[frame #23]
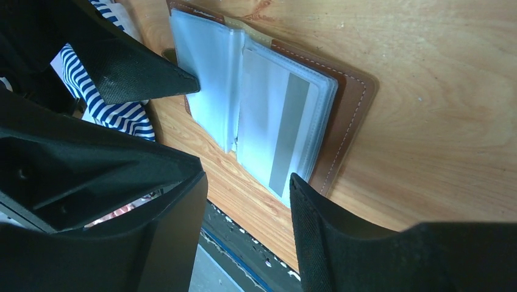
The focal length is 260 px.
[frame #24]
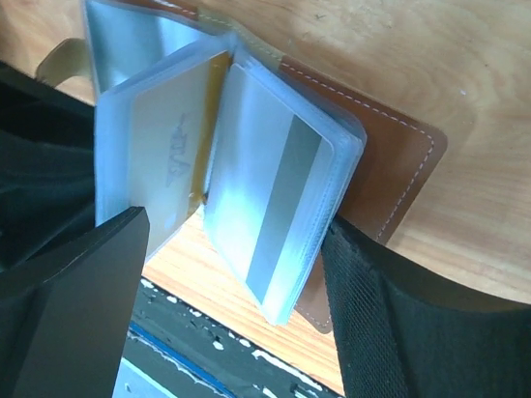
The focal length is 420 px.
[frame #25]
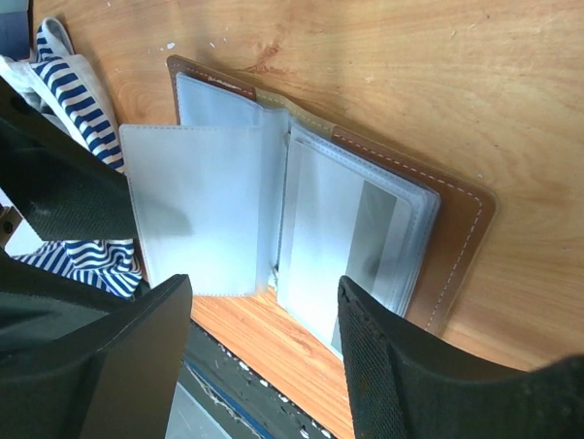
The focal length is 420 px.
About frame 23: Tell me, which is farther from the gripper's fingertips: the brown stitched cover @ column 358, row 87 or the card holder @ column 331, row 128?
the brown stitched cover

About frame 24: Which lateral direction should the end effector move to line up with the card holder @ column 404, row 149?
right

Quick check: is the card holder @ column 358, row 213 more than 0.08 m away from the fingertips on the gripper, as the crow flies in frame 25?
no

